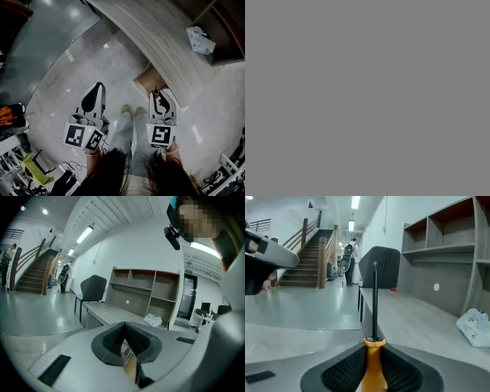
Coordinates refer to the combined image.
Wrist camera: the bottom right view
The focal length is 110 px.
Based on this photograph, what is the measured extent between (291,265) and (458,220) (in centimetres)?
76.0

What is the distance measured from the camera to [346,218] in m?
3.649

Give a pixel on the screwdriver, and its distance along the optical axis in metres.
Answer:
(373, 377), 0.098 metres

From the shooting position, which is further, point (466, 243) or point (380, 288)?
point (380, 288)

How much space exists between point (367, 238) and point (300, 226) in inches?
112.21

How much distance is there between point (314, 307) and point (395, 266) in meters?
1.258

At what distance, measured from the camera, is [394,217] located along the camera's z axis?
1.262 metres

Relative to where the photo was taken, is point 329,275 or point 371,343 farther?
point 329,275

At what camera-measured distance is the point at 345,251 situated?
3.067 meters

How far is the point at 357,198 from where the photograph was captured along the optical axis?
75.01 inches

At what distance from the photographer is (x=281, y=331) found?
2.936 feet

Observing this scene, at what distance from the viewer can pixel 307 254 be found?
139.32 inches

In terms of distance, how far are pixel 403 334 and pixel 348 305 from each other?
4.665 ft

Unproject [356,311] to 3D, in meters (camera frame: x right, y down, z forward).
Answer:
(-0.151, 0.248, 1.485)

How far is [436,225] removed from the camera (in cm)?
50.4

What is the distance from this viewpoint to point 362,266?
993 mm

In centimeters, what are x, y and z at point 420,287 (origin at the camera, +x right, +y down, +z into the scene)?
(41.8, -5.6, 76.7)

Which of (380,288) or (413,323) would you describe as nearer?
(413,323)
